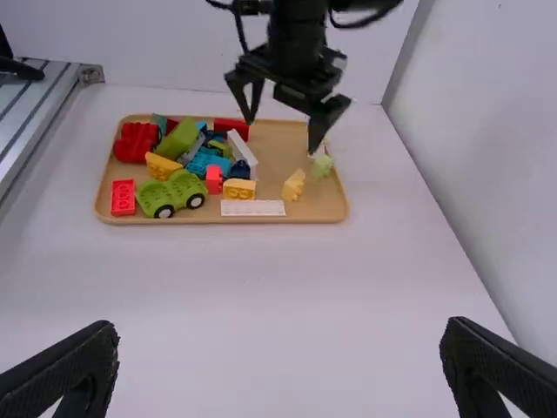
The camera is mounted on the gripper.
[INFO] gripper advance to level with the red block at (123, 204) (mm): 366
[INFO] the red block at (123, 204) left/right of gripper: left
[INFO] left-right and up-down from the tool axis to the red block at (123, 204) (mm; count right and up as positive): (-223, -126)
